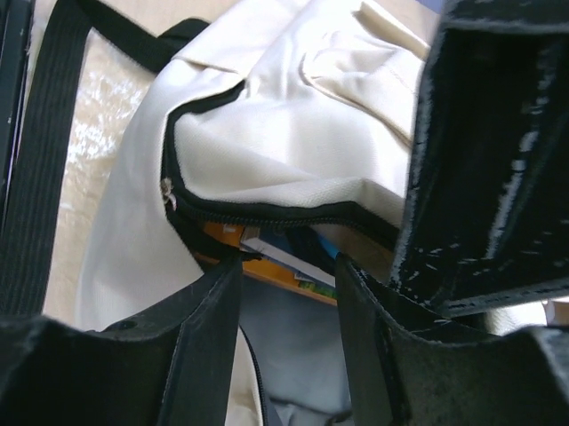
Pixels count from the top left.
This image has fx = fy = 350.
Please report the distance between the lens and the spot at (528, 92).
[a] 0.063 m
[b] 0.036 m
[a] 0.063 m
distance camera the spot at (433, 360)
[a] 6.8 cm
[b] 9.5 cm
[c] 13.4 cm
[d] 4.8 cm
[d] 4.8 cm
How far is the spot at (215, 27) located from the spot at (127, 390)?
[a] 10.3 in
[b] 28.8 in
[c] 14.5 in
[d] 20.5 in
[a] 10.3 in
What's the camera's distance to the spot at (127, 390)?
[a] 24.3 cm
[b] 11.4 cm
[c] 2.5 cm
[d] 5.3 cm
[d] 5.3 cm
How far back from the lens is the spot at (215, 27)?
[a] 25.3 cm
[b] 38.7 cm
[a] 25.3 cm
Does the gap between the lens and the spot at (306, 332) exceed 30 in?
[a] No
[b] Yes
[a] No
